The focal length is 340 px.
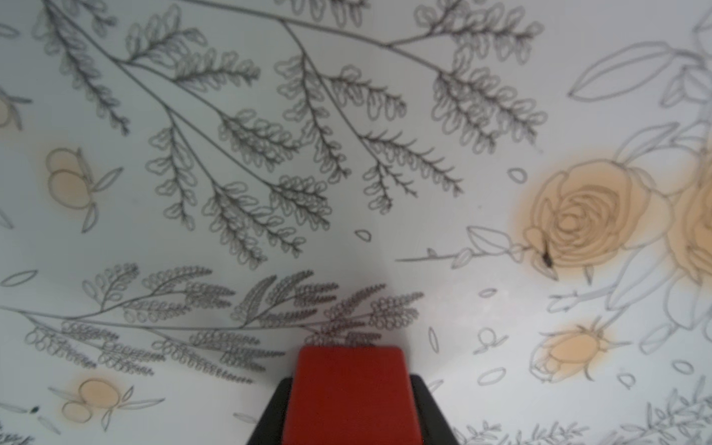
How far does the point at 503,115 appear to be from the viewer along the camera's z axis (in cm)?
7.3

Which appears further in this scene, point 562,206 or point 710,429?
point 710,429

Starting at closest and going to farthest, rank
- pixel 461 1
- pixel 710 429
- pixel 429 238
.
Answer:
pixel 461 1 < pixel 429 238 < pixel 710 429

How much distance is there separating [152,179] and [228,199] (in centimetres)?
1.8

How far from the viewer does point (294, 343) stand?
95mm

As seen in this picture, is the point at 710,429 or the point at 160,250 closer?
the point at 160,250

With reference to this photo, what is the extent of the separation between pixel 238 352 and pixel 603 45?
0.111 metres

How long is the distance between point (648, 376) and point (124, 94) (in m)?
0.154

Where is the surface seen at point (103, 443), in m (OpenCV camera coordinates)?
(-0.080, 0.066, 0.109)

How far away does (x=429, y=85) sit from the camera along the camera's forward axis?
0.229ft

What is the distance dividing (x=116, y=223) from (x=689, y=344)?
155 mm

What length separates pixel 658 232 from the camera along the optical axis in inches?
3.35

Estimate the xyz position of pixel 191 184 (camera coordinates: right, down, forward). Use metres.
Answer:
(-0.038, -0.008, 0.076)

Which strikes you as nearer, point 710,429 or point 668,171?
point 668,171

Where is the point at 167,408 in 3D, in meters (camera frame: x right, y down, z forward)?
(-0.057, 0.052, 0.104)

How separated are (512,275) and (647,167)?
0.037m

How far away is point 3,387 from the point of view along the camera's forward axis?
99 mm

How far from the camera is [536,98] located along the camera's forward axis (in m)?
0.072

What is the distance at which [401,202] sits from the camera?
3.15 inches

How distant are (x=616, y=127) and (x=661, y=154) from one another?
0.043ft

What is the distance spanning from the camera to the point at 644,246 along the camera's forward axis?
0.284 feet

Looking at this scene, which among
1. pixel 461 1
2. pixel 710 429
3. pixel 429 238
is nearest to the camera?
pixel 461 1

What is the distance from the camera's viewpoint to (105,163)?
74 mm
